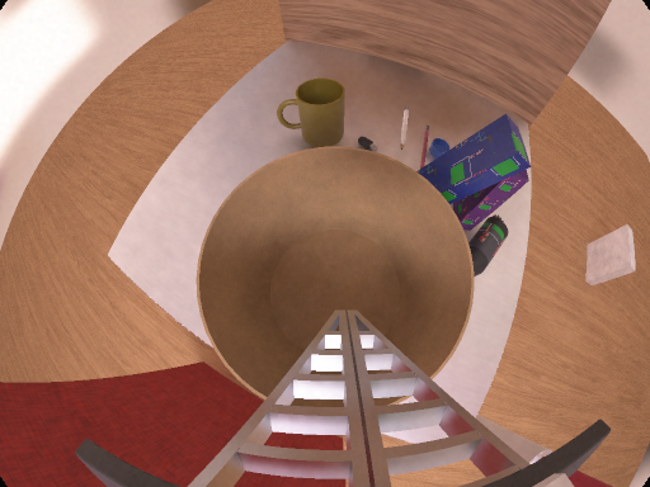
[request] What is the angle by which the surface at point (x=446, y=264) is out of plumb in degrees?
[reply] 9 degrees
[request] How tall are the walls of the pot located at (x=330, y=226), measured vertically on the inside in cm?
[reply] 14.7 cm
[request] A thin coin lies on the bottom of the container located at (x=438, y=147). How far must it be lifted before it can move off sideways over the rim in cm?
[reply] 1.6 cm
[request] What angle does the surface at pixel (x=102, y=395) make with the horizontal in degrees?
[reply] 90 degrees
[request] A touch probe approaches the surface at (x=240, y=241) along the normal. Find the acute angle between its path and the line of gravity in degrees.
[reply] 80 degrees
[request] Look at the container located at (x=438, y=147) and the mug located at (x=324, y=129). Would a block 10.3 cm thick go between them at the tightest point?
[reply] Yes
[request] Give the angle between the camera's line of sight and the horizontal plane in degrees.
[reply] 71 degrees
